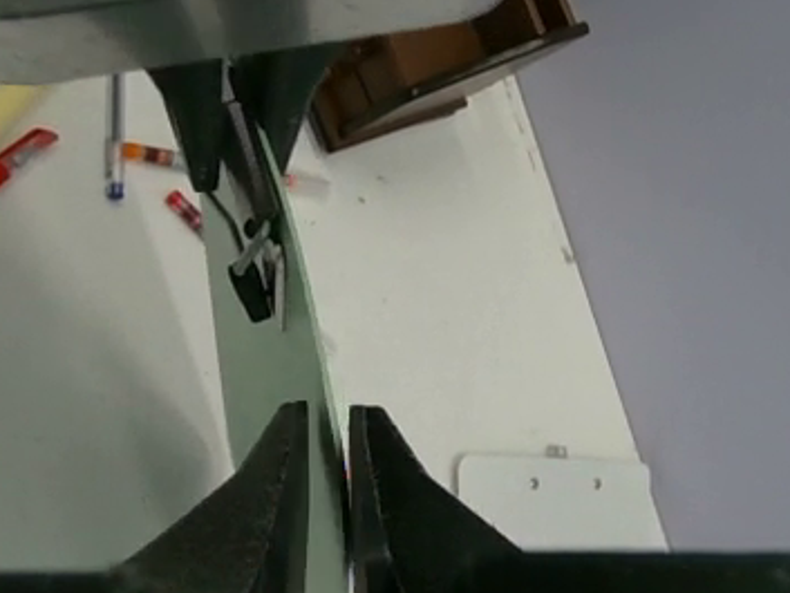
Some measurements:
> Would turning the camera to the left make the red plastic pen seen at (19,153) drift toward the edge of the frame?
no
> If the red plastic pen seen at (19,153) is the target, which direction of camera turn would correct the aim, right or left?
left
